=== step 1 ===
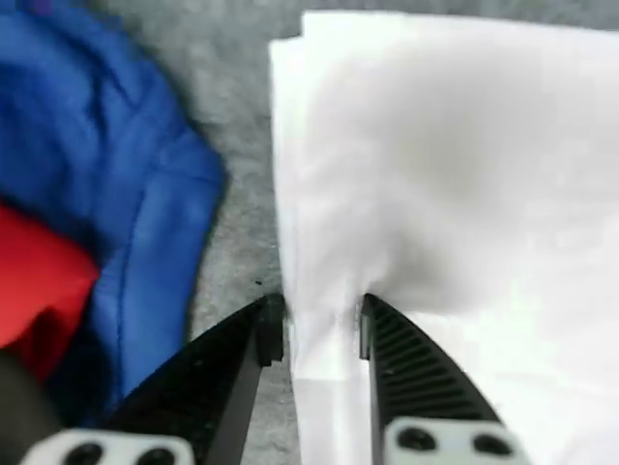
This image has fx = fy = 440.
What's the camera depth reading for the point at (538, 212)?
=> 0.110 meters
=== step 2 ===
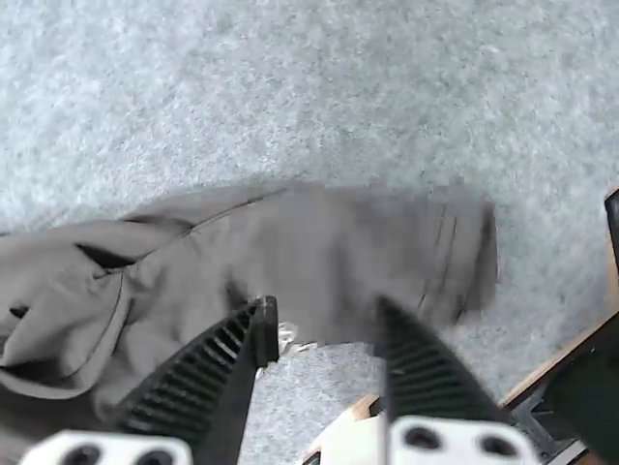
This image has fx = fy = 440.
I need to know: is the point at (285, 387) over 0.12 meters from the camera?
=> Yes
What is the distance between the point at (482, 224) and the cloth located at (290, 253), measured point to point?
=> 0.110 meters
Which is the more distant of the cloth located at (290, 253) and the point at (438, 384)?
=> The cloth located at (290, 253)
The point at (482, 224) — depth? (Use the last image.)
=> 0.248 meters
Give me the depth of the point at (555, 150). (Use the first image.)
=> 0.099 meters
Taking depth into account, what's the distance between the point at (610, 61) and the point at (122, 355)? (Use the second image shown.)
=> 0.319 meters
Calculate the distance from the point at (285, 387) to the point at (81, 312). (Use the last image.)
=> 0.129 meters
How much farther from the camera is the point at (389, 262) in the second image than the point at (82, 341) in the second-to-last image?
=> 0.132 meters
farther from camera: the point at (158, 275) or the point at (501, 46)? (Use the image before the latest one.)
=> The point at (158, 275)
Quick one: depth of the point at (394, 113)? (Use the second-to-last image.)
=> 0.097 meters
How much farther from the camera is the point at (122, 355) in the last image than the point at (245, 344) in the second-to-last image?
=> 0.155 meters
